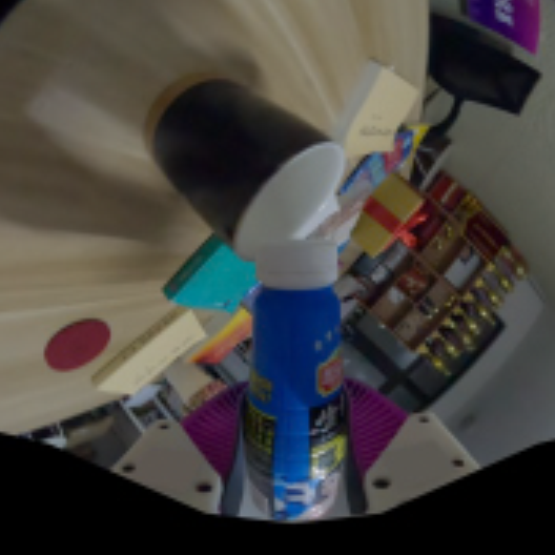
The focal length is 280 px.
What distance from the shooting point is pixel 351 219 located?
606 mm

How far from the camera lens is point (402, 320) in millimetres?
2954

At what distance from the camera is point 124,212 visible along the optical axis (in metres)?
0.183

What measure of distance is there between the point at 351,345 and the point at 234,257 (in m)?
3.306

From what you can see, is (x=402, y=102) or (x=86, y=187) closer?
(x=86, y=187)

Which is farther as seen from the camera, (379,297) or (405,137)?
(379,297)

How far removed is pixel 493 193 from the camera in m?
2.056

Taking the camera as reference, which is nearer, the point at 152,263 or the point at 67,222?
the point at 67,222

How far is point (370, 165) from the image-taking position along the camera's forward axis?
1.596 ft

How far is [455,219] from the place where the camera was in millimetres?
2607

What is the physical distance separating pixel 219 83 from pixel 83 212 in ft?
0.405

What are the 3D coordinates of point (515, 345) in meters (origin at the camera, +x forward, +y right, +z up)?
(2.483, 3.098, -0.922)

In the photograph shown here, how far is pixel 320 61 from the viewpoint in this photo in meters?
0.195

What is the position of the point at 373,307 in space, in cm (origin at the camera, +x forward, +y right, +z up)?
(304.9, 110.9, -35.1)

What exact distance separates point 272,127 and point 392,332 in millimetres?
3230

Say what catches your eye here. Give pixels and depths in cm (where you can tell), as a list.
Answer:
- pale wooden table [83,190]: 13.7 cm
- black box [484,67]
- blue bottle [288,364]: 10.6 cm
- black cup [225,137]: 12.2 cm

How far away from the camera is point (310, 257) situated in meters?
0.107

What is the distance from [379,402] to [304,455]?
0.043 meters
